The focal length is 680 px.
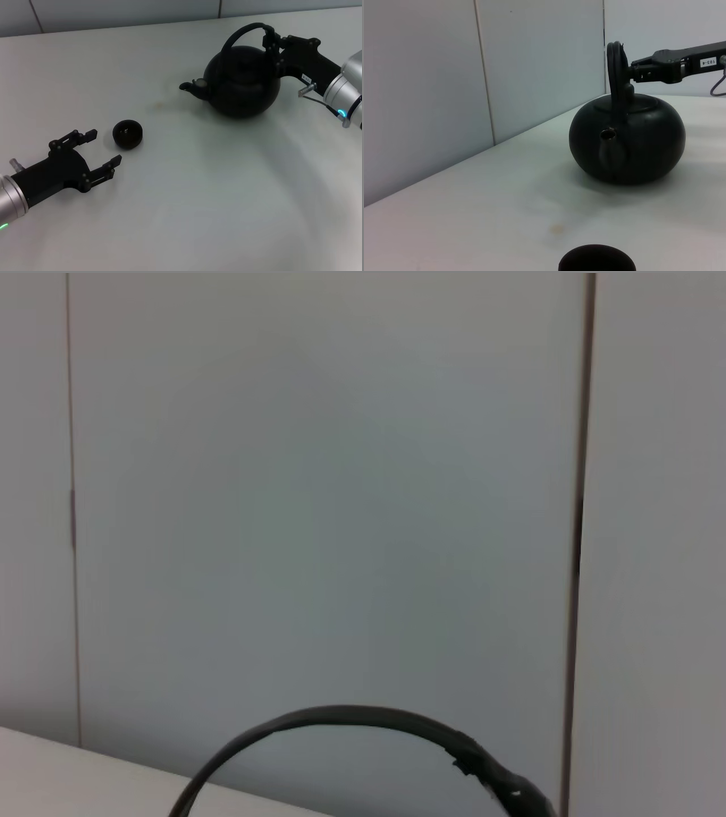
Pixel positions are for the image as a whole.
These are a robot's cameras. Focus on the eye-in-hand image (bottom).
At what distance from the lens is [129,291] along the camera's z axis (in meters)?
0.494

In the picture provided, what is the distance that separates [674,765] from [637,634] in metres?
0.071

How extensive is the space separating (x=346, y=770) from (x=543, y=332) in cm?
29.9

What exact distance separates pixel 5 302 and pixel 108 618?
26.1 cm

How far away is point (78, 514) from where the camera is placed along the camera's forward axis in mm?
543

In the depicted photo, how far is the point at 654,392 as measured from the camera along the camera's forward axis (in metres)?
0.344

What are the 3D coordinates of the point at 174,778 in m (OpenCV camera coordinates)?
(-0.138, 0.163, 0.486)

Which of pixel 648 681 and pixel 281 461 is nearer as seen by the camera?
pixel 648 681

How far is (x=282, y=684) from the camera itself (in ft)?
1.555

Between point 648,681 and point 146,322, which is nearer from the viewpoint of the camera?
point 648,681

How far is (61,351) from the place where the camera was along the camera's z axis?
528 mm

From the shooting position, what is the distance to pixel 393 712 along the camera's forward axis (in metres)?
0.435

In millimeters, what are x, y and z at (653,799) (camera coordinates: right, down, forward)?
(150, 134, 368)

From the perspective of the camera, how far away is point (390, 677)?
43.3 centimetres

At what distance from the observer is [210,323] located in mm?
466

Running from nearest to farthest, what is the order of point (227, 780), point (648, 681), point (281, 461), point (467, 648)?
point (648, 681) < point (467, 648) < point (281, 461) < point (227, 780)

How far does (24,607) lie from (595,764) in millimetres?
461

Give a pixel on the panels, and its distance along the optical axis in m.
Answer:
[327, 489], 0.438 m
